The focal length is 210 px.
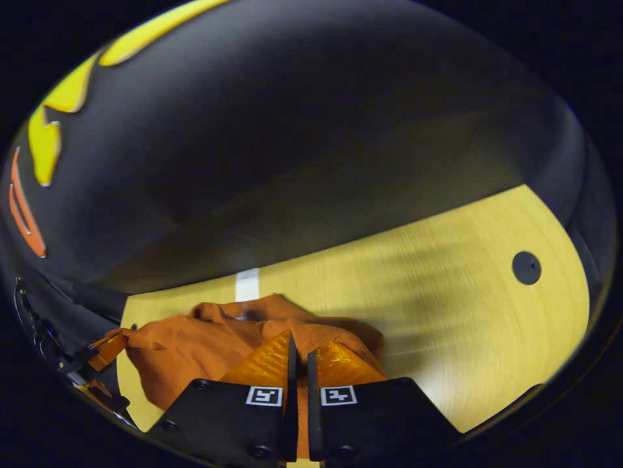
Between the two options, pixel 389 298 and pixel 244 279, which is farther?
pixel 244 279

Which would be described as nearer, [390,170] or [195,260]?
[390,170]

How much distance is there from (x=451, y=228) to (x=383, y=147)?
0.597 ft

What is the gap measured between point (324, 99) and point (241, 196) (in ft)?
0.360

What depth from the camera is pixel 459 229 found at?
0.238 m

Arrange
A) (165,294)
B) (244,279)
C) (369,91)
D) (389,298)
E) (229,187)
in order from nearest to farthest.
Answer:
(369,91) < (229,187) < (389,298) < (244,279) < (165,294)

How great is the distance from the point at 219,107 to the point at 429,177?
20.5cm

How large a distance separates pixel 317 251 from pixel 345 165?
0.170 meters

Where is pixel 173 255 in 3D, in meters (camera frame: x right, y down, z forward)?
(-0.179, 0.031, 0.228)

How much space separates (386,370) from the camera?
0.168 meters

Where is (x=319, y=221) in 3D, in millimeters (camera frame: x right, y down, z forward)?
(9, -16, 230)

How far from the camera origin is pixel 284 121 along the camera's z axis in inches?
4.41

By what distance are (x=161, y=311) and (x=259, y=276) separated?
0.274 metres

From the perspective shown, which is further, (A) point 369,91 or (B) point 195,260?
(B) point 195,260

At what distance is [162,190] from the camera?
0.436 feet

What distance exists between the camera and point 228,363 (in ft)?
0.708

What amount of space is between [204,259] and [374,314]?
232mm

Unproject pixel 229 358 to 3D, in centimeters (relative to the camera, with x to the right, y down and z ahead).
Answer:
(-11.1, 19.3, 22.2)

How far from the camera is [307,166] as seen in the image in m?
0.153

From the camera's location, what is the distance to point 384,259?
0.853 feet

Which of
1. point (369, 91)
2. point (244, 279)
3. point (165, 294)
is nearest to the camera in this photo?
point (369, 91)

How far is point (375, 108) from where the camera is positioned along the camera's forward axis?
4.43 inches

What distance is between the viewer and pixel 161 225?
0.558ft
